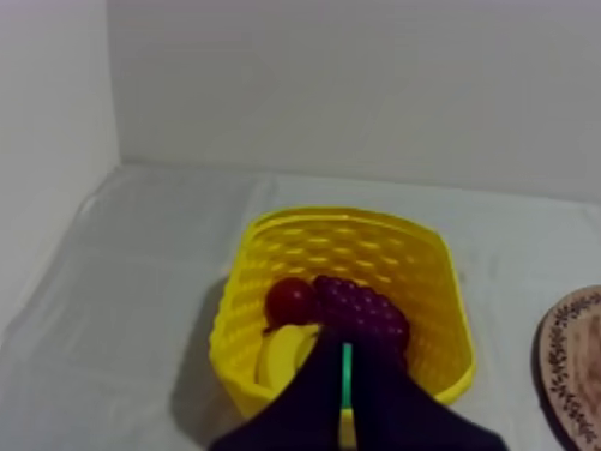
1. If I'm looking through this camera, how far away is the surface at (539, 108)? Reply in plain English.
The estimated depth of the surface at (539, 108) from the camera is 62.3 centimeters.
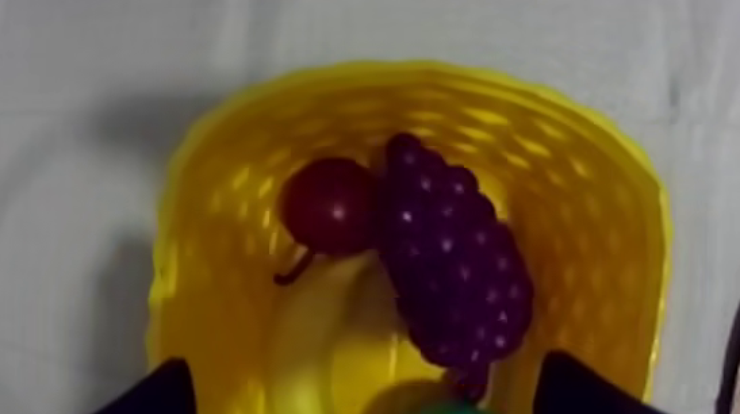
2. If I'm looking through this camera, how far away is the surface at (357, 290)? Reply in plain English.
The estimated depth of the surface at (357, 290) from the camera is 27.1 centimeters.
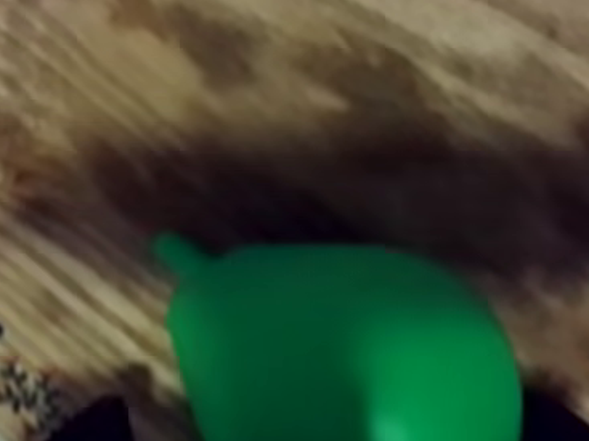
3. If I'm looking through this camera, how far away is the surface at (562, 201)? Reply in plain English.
The estimated depth of the surface at (562, 201) from the camera is 15.2 centimeters.
